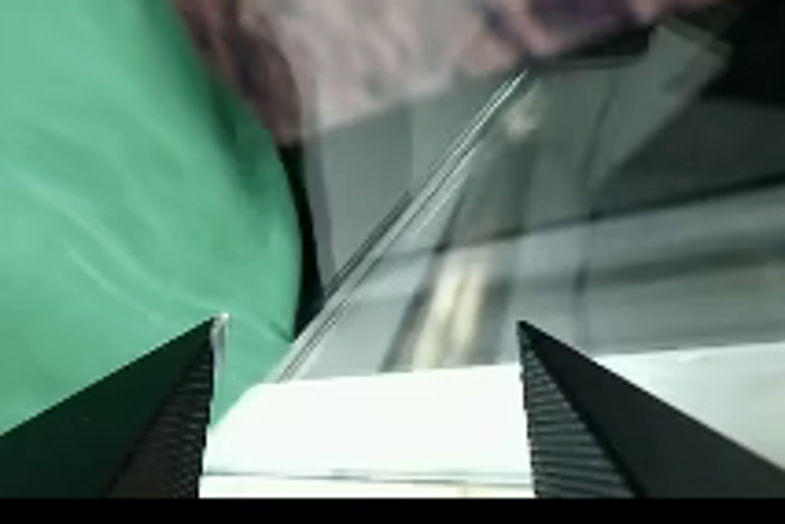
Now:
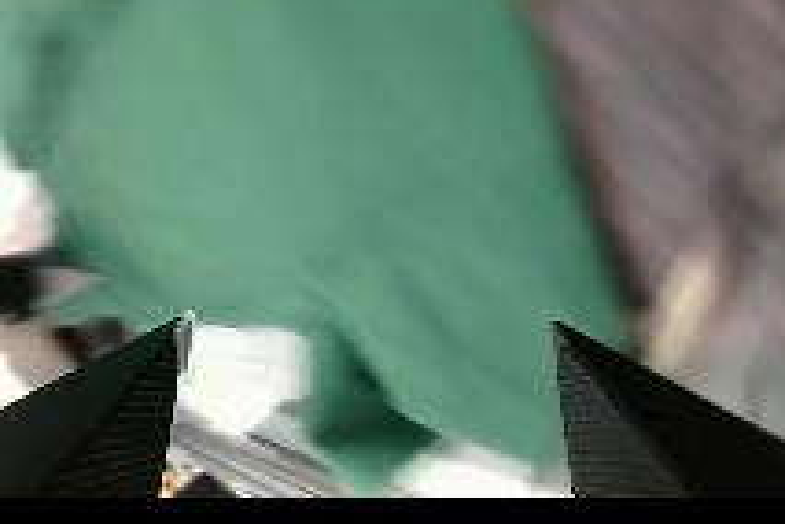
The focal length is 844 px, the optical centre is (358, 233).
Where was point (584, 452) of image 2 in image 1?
on the gripper
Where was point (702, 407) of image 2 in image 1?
on the gripper
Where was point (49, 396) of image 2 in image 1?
on the gripper
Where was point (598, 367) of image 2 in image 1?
on the gripper
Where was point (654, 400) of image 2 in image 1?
on the gripper
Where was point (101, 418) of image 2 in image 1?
on the gripper
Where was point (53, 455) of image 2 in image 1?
on the gripper
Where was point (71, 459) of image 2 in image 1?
on the gripper
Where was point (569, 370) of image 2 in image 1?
on the gripper
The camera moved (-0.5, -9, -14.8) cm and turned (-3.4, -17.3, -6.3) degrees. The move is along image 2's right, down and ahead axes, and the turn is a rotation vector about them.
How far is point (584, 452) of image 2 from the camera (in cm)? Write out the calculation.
Same point in image 1: it moves with the camera, so can't triangulate
Estimated depth ≈ 14.8 cm
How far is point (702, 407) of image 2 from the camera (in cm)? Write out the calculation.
Same point in image 1: it moves with the camera, so can't triangulate
Estimated depth ≈ 12.7 cm
